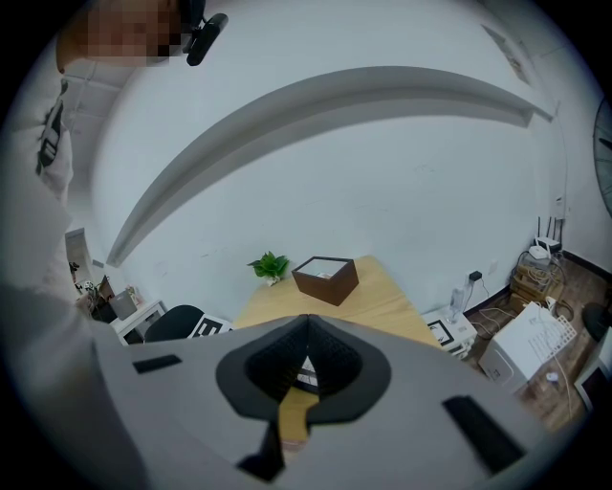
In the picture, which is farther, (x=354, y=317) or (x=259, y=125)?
(x=259, y=125)

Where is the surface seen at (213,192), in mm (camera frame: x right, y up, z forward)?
(-510, 286, 685)

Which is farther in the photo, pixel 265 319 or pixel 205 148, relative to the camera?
pixel 205 148

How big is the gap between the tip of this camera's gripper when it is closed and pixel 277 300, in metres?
0.513

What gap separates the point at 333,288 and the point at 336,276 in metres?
0.038

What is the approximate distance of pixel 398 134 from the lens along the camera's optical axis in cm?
49.5

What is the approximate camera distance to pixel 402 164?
1.748 ft

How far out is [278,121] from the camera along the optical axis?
54.6 cm

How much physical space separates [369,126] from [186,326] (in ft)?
4.892

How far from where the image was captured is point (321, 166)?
0.588 meters

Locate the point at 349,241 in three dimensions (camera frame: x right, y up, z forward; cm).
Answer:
(20.1, 1.7, 66.6)

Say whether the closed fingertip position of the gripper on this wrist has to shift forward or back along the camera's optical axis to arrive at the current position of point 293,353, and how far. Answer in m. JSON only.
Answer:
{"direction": "back", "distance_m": 0.024}

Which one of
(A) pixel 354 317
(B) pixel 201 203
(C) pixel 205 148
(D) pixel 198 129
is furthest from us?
(B) pixel 201 203

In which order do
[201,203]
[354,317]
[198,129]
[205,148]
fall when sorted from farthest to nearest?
[201,203] → [205,148] → [198,129] → [354,317]

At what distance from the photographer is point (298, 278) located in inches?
21.26

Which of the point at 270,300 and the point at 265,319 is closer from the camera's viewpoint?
the point at 265,319

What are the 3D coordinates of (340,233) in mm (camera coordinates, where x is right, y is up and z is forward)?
(158, 56, 660)

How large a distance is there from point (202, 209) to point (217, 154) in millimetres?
319

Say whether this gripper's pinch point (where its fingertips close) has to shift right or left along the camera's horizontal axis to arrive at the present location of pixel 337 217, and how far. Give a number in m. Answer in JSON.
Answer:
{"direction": "right", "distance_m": 0.144}

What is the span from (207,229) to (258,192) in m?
0.396

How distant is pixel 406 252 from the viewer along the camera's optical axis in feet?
2.097

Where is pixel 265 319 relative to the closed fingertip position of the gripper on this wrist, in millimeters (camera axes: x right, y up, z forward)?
(-145, -217, 376)

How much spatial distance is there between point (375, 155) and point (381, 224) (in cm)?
31.3

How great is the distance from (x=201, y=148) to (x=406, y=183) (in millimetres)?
996

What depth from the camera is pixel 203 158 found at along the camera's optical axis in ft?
2.048

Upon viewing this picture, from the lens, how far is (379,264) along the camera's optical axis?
0.567 metres

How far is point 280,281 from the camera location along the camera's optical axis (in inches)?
28.94
